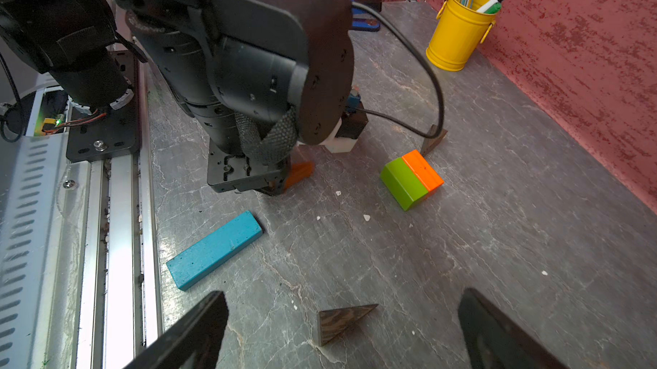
(1) Would the gripper still be short of the green block @ (407,189) after advancing 10cm in the direction it points? (yes/no)
Solution: yes
(2) Give the depth of the orange block @ (426,174) relative to the camera. Give it in centimeters. Just the number.
Solution: 33.3
(3) Which direction, left or right, aligns the end effector with the green block @ (407,189)?
Solution: right
(4) What direction, left or right, puts the gripper in line with the orange block @ (426,174)?
Solution: right
